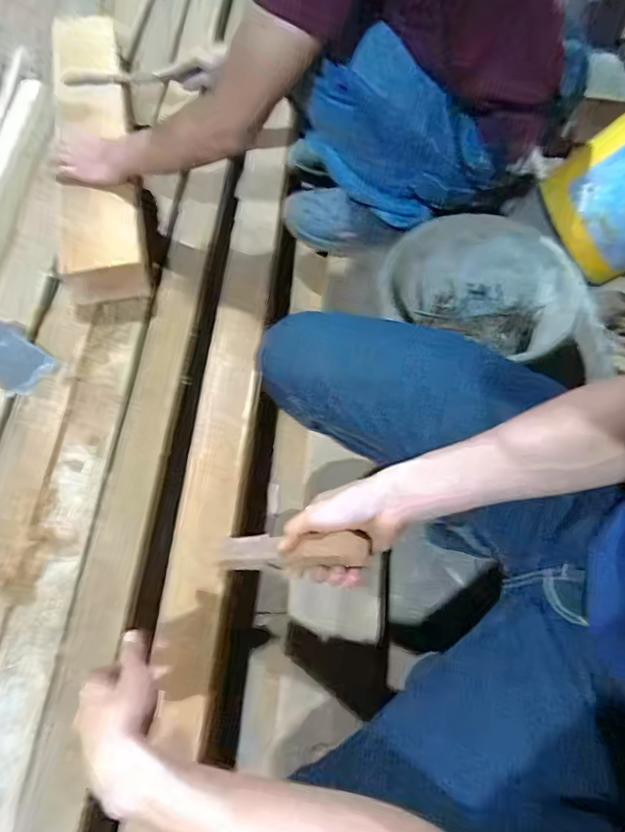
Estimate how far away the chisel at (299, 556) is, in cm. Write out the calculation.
Edge pixels: (220, 553), (371, 549)
Real size ≈ 16.0 cm
Size in the image = √((371 - 220)² + (553 - 549)²) = 151 px
Focal length ≈ 510 px
Depth = focal length × real size / size in the image = 510 × 16.0 / 151 = 54.0 cm
